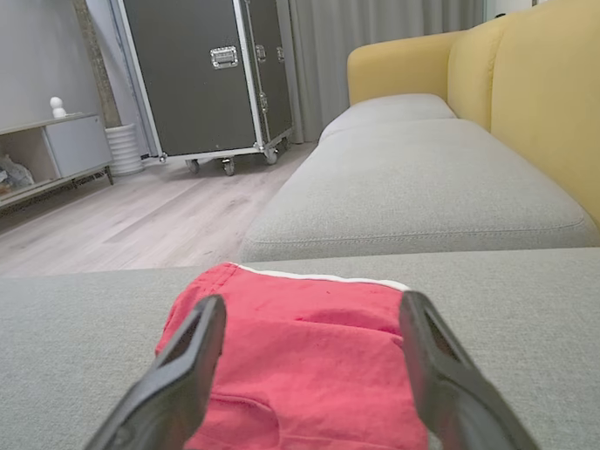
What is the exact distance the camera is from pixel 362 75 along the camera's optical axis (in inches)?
111.54

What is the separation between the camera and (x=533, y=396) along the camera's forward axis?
0.247m

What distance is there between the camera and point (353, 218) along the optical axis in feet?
2.272

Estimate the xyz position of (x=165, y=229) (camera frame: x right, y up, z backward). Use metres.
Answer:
(-0.616, -0.025, -1.991)

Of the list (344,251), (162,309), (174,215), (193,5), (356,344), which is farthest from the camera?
(193,5)

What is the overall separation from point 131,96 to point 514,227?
3.917 m

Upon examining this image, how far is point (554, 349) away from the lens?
0.936 ft

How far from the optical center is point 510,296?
35.6 cm

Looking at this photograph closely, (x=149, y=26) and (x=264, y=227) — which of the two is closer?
(x=264, y=227)

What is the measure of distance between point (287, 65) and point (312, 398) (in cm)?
369.1

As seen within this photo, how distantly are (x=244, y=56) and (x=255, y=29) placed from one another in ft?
0.862

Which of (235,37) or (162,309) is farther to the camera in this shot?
(235,37)

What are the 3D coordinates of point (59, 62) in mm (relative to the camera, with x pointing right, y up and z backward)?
(-1740, 1173, -3256)

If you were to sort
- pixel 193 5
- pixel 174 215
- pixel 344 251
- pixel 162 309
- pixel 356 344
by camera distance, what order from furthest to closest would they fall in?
pixel 193 5
pixel 174 215
pixel 344 251
pixel 162 309
pixel 356 344

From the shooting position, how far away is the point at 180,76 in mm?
2751

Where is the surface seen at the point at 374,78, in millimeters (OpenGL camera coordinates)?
(469, 916, -2811)

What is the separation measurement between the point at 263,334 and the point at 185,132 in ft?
9.152

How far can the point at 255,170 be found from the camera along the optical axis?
2.936m

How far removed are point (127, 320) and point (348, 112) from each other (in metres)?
2.087

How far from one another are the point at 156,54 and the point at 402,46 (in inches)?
58.79

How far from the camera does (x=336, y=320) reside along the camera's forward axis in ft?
0.902

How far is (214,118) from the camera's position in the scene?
2800 mm

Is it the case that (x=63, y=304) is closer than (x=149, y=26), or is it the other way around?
(x=63, y=304)
